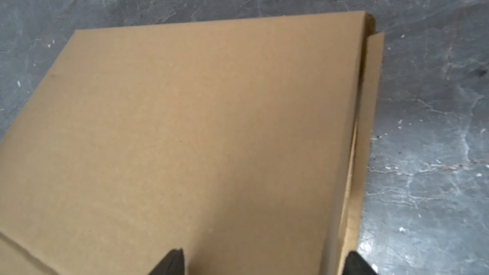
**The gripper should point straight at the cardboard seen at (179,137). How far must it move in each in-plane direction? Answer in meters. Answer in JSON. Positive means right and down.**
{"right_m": -0.046, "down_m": -0.025}

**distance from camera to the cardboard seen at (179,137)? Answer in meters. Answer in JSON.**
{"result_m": 0.130}

